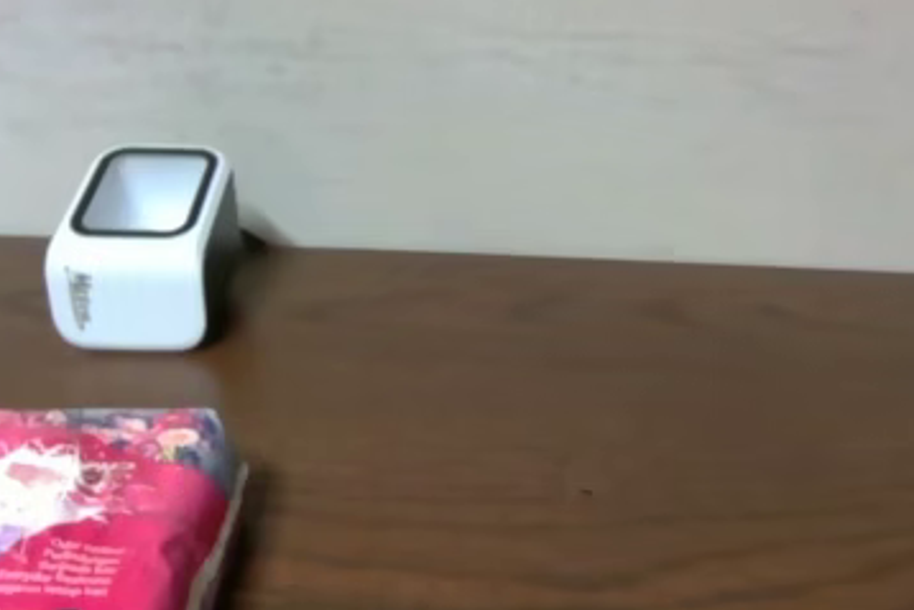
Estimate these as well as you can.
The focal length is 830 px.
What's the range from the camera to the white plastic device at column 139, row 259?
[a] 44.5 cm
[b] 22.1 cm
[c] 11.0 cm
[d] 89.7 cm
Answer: [a] 44.5 cm
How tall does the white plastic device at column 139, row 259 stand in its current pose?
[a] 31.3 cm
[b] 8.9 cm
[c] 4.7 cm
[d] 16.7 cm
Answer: [b] 8.9 cm
